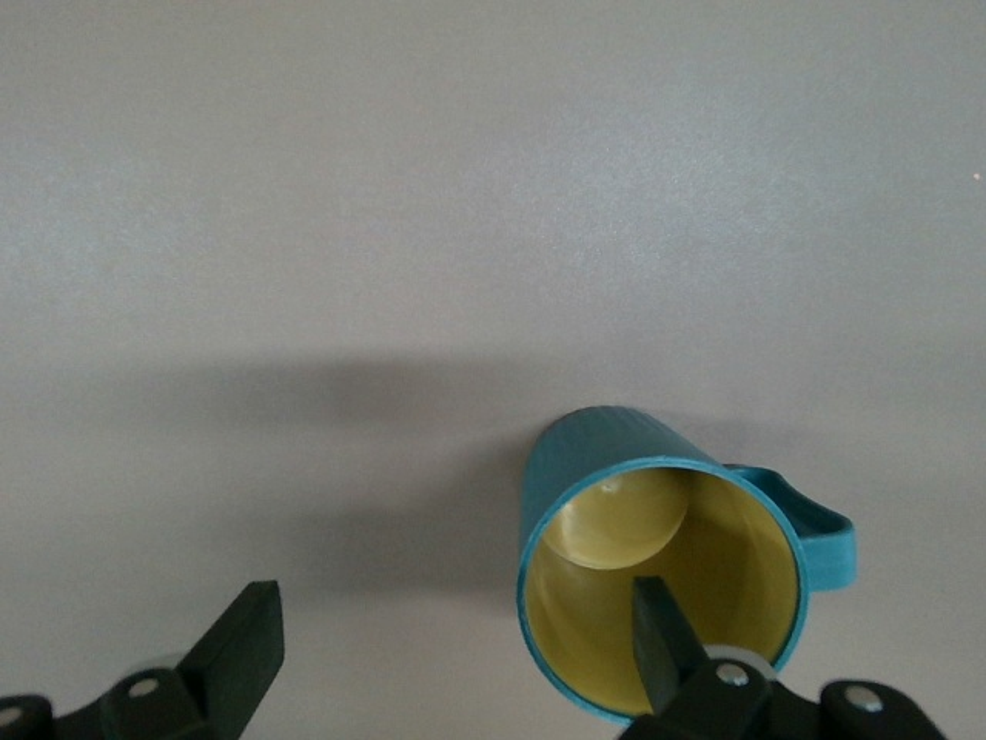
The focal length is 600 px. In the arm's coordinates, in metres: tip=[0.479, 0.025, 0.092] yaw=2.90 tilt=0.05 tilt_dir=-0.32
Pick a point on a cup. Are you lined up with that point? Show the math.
Cup: pixel (624, 501)
Going straight down, the gripper lands at: (480, 484)
Offset right in the picture ≈ 0.062 m
Offset up in the picture ≈ -0.006 m
Picture right, in the arm's axes = (cos(yaw), sin(yaw)) = (cos(2.90), sin(2.90)) = (-0.971, 0.239)
Picture up, in the arm's axes = (-sin(yaw), cos(yaw)) = (-0.239, -0.971)
Move = offset right × picture right + offset up × picture up = 0.062 × (-0.971, 0.239) + (-0.006) × (-0.239, -0.971) = (-0.059, 0.021) m
Target = tip + move = (0.479, 0.025) + (-0.059, 0.021) = (0.420, 0.046) m
Distance to move = √((-0.059)² + 0.021²) = 0.063 m
Lined up (within 0.02 m)? 0.063 ≥ 0.02, so no
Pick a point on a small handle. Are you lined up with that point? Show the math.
Small handle: pixel (826, 535)
Going straight down, the gripper lands at: (480, 484)
Offset right in the picture ≈ 0.109 m
Offset up in the picture ≈ 0.008 m (as if seen from straight overhead; perspective puts the point's pixel below the landing spot)
Picture right, in the arm's axes = (cos(yaw), sin(yaw)) = (cos(2.90), sin(2.90)) = (-0.971, 0.239)
Picture up, in the arm's axes = (-sin(yaw), cos(yaw)) = (-0.239, -0.971)
Move = offset right × picture right + offset up × picture up = 0.109 × (-0.971, 0.239) + 0.008 × (-0.239, -0.971) = (-0.108, 0.018) m
Target = tip + move = (0.479, 0.025) + (-0.108, 0.018) = (0.371, 0.043) m
Distance to move = √((-0.108)² + 0.018²) = 0.109 m
Lined up (within 0.02 m)? 0.109 ≥ 0.02, so no
